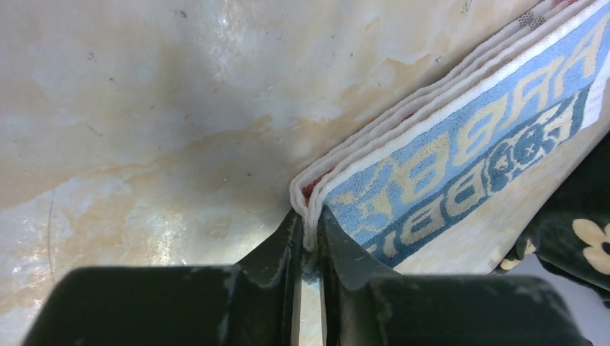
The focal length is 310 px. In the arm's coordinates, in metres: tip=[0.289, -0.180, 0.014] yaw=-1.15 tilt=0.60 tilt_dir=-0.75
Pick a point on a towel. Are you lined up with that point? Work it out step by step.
Towel: pixel (416, 171)
Spot straight below the gripper: (303, 205)
Gap right in the image ≈ 0.060 m
Gap up in the image ≈ 0.007 m
Image right, in the arm's axes = (cos(yaw), sin(yaw)) = (cos(-1.15), sin(-1.15)) = (0.408, -0.913)
Image up, in the arm's axes = (-sin(yaw), cos(yaw)) = (0.913, 0.408)
Move = gap right × image right + gap up × image up = 0.060 × (0.408, -0.913) + 0.007 × (0.913, 0.408) = (0.031, -0.052) m
Goal = tip + move = (0.289, -0.180) + (0.031, -0.052) = (0.320, -0.232) m
Length of the move = √(0.031² + (-0.052)²) = 0.061 m
Lined up (within 0.02 m)? 0.061 ≥ 0.02, so no
